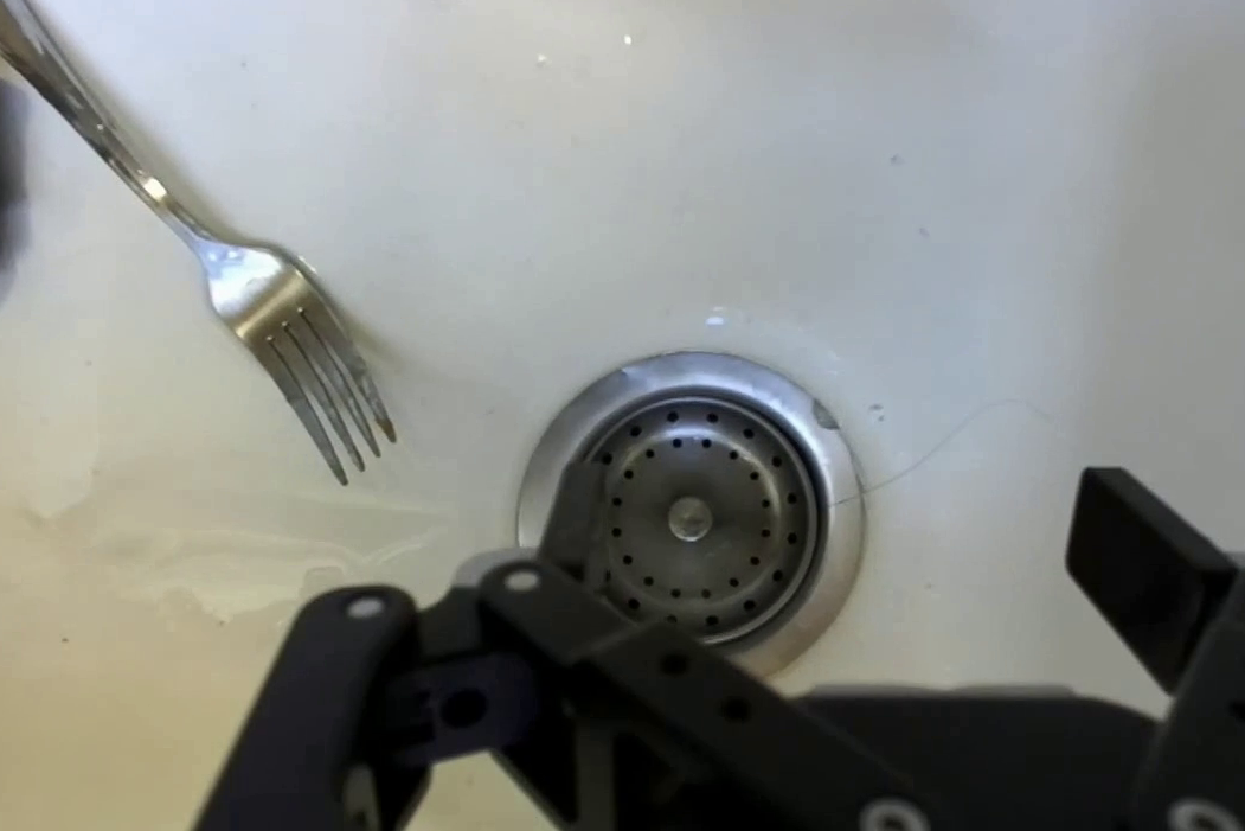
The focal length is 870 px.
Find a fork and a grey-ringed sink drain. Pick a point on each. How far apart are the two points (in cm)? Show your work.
Fork: pixel (273, 307), depth ≈ 24.4 cm
Grey-ringed sink drain: pixel (726, 512), depth ≈ 28.1 cm
Offset in the image plane ≈ 14.4 cm
Depth offset = 28.1 − 24.4 = 3.7 cm
Total distance = √(offset in the image plane² + depth offset²) = √(14.4² + 3.7²) = 14.9 cm
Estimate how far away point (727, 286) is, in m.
0.27
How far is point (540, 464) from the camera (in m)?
0.27
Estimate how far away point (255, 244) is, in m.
0.25
